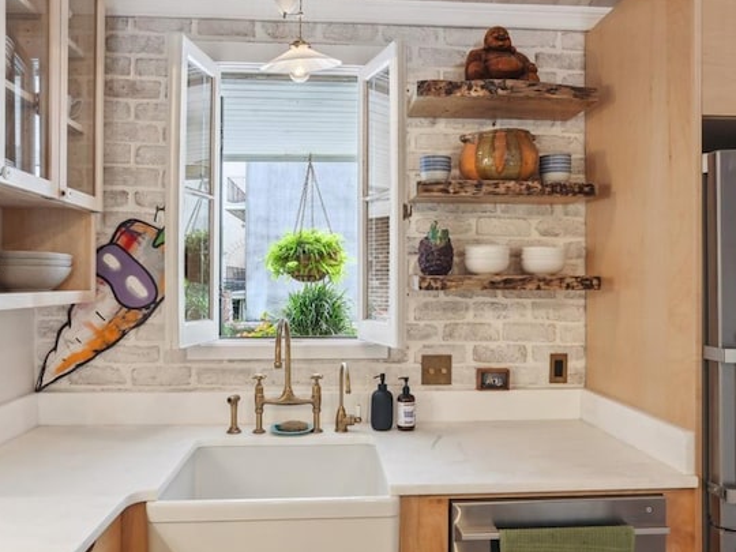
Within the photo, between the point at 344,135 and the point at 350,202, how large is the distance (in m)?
0.43

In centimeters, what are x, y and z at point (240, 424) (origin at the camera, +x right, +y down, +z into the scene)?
(-47, 55, 209)

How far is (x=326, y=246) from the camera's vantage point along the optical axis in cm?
309

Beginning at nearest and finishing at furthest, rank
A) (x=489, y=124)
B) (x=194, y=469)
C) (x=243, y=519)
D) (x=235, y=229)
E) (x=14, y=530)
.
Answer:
(x=14, y=530)
(x=243, y=519)
(x=194, y=469)
(x=489, y=124)
(x=235, y=229)

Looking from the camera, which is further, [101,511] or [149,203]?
[149,203]

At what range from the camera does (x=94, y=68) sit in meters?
1.93

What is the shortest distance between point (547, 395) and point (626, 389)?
0.33m

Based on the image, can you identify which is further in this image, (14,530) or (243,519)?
(243,519)

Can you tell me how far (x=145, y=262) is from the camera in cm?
210

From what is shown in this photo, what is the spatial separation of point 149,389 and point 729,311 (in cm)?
190

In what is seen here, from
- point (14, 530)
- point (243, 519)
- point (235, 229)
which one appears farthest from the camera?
point (235, 229)

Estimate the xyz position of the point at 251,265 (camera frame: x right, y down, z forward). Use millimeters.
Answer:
(-732, -68, 3546)

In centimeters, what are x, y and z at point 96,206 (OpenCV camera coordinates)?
(-93, -24, 193)

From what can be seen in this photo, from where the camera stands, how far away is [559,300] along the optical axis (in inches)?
87.1

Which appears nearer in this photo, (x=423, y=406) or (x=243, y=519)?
(x=243, y=519)

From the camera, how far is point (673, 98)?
1637 millimetres

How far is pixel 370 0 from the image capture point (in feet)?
6.99

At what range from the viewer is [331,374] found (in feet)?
7.05

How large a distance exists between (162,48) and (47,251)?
858 millimetres

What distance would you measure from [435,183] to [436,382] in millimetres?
753

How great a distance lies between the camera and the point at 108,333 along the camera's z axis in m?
2.08

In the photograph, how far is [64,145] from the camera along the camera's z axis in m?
1.72

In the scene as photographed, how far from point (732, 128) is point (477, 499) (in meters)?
1.32
